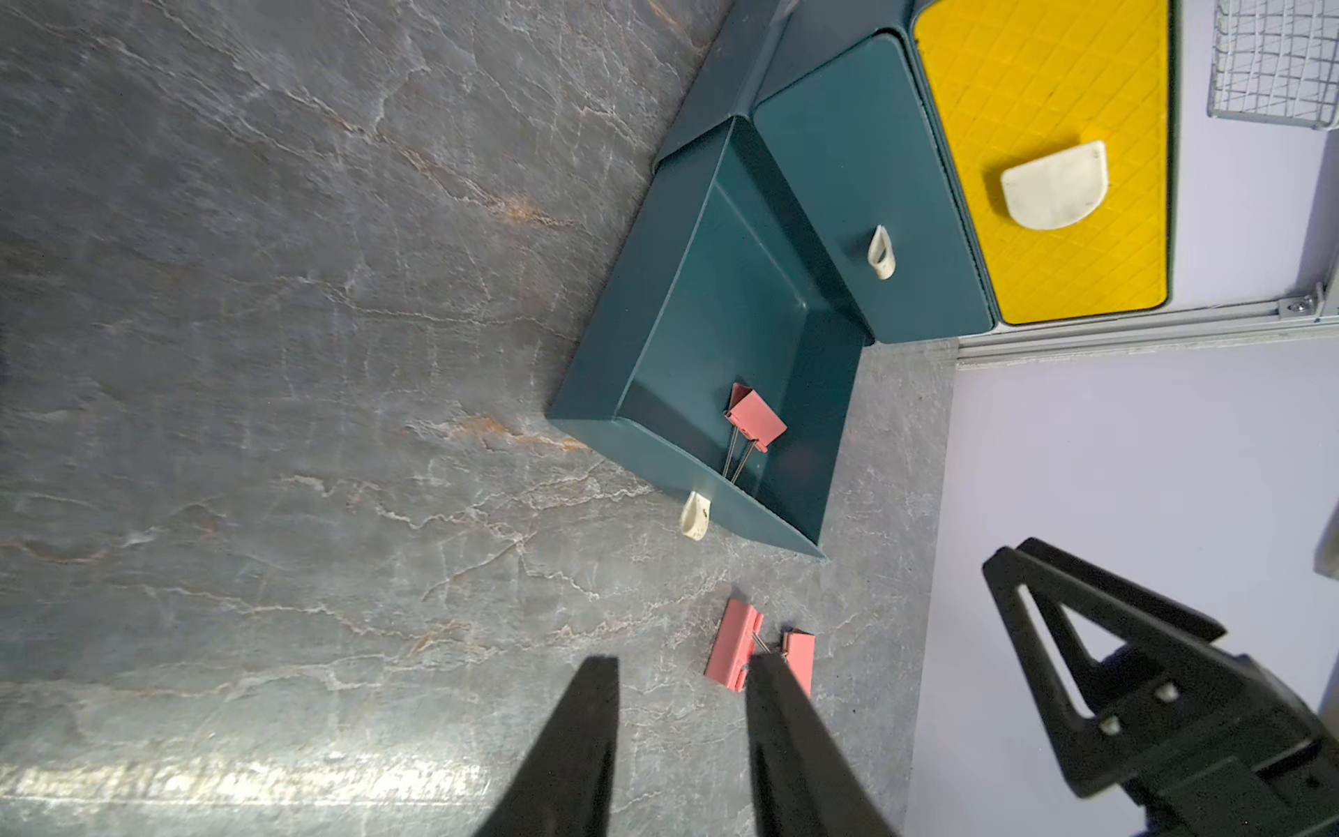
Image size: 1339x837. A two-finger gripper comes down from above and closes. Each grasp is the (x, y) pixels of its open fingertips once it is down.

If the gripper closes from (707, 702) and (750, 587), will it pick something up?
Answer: Yes

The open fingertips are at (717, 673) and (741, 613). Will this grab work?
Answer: No

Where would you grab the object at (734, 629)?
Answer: [[717, 702], [737, 580]]

